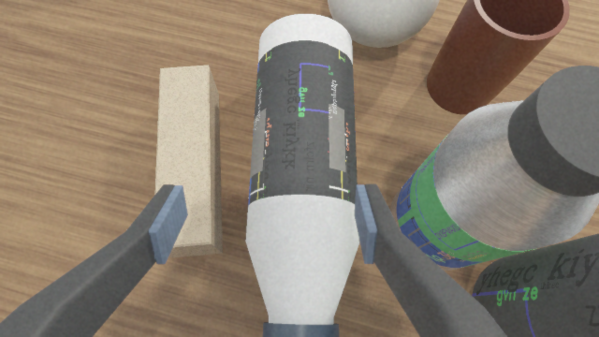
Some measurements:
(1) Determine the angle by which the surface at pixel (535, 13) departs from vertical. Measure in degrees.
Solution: 0
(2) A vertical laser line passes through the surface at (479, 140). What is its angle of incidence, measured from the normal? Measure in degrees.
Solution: 63
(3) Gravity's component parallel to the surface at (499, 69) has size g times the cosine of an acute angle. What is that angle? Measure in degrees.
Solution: 1
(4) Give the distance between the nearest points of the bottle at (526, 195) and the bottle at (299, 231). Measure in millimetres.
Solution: 20
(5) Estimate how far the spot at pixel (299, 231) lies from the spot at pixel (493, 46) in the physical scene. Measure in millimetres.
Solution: 113
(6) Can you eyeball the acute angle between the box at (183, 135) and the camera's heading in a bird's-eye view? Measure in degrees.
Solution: 8
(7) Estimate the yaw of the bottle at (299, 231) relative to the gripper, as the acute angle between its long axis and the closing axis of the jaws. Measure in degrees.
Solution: 89
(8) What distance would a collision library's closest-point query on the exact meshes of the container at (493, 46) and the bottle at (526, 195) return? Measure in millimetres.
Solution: 39
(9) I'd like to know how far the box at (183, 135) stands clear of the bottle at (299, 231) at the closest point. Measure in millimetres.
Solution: 14
